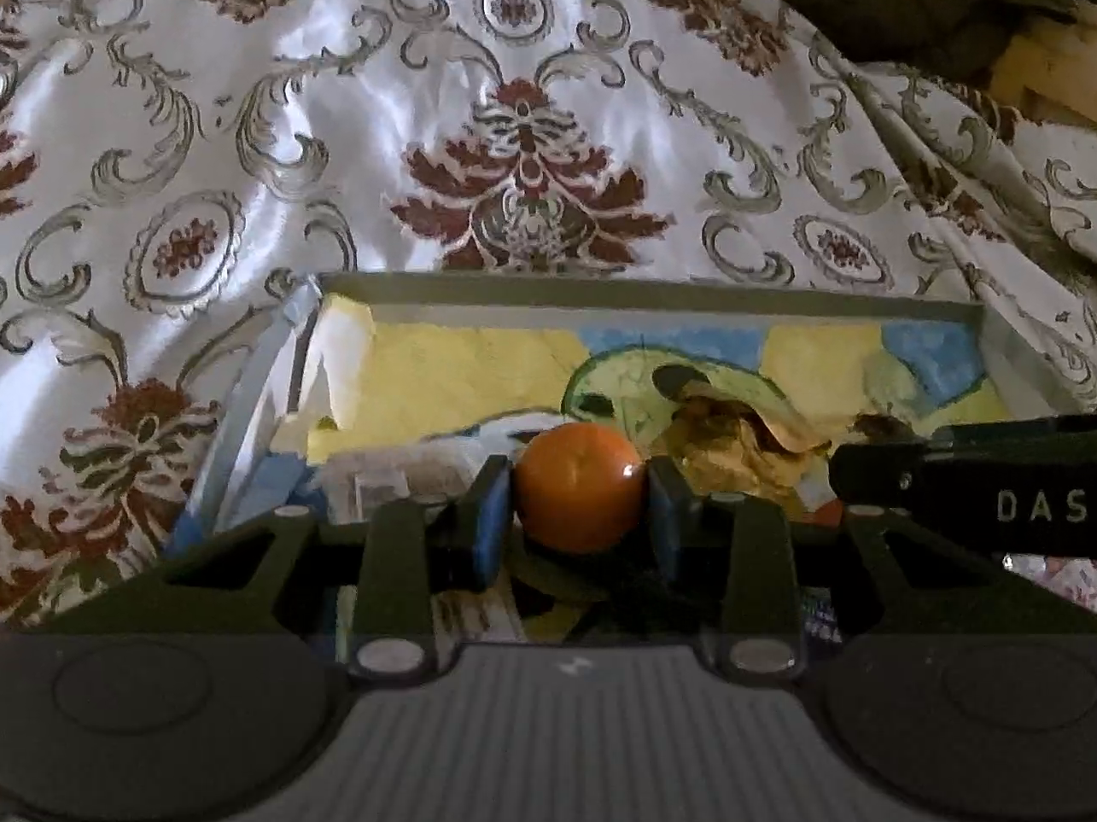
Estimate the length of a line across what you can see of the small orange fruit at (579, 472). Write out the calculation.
Physical span ≈ 3.1 cm
Opposite edges: (579, 422), (579, 554)
Span in the image = 554 − 422 = 132 px
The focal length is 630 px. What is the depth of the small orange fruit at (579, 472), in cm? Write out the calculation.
Depth = focal length × physical span / span in the image = 630 × 3.1 / 132 = 14.8 cm
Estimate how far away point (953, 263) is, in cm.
35.2
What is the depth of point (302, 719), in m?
0.046
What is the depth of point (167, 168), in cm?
28.6
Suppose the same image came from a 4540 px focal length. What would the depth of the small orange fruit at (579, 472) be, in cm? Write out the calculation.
Depth = focal length × physical span / span in the image = 4540 × 3.1 / 132 = 106.6 cm
